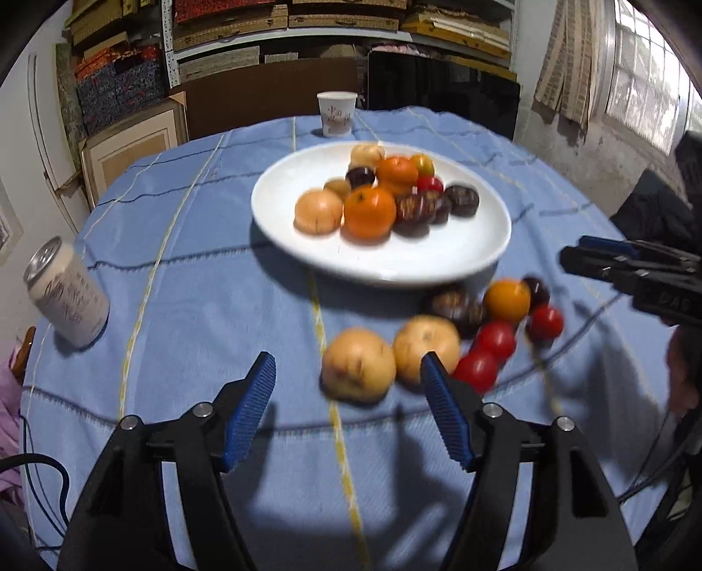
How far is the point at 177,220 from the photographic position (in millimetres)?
270

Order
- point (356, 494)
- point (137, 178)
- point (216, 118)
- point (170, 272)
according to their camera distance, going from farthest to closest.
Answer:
point (216, 118) → point (137, 178) → point (170, 272) → point (356, 494)

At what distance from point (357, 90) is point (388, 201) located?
4.036ft

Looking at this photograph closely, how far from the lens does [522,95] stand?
1103 mm

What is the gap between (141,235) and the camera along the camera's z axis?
0.827 feet

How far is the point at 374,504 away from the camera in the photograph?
4.35 inches

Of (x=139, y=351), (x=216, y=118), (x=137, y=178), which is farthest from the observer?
(x=216, y=118)

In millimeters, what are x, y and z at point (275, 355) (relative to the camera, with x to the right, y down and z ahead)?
(-47, 44, 171)

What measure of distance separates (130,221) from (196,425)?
13.80 inches

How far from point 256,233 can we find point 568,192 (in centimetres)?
52.5

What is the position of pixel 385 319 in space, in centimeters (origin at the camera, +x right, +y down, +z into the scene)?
(2.7, 2.1, 19.0)

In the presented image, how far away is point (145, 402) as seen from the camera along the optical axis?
0.451 feet

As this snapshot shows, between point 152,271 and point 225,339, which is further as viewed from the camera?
point 152,271

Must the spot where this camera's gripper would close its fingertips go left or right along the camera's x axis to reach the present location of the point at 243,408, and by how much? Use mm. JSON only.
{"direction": "left", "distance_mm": 34}

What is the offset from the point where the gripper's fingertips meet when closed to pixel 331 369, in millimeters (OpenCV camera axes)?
(-8, 7, 7)

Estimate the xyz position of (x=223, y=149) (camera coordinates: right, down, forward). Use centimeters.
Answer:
(-23.6, -26.8, 42.7)

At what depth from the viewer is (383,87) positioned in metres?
1.048

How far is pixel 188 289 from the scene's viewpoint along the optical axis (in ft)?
0.669

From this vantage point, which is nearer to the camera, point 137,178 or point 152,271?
point 152,271

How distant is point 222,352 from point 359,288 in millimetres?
112

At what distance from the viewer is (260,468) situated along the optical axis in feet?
0.400

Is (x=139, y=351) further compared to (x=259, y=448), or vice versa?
(x=139, y=351)

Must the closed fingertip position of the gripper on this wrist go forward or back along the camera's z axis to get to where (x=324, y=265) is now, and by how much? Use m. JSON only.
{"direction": "forward", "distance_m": 0.041}

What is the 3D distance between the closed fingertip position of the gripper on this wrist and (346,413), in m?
0.041

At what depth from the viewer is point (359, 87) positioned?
1.046 m

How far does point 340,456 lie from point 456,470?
0.069m

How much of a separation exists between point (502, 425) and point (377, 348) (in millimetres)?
81
